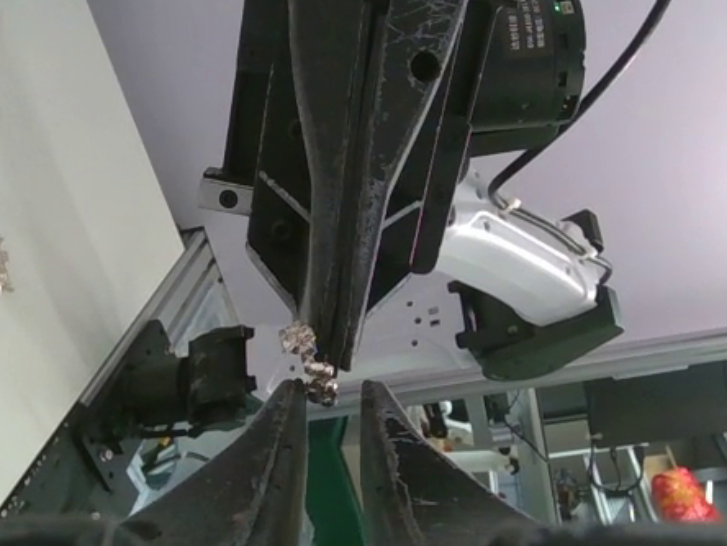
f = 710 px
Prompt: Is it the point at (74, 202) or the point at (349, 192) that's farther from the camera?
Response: the point at (74, 202)

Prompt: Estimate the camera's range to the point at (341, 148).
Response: about 16.7 centimeters

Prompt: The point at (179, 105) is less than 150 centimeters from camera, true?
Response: yep

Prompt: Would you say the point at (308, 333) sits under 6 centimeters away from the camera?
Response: nope

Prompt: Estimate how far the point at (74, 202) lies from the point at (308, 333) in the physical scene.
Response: about 58.2 centimeters

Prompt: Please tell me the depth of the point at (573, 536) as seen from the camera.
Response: about 3.3 centimeters

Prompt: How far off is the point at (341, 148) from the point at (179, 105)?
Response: about 74.7 centimeters

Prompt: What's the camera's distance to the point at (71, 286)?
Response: about 62.4 centimeters

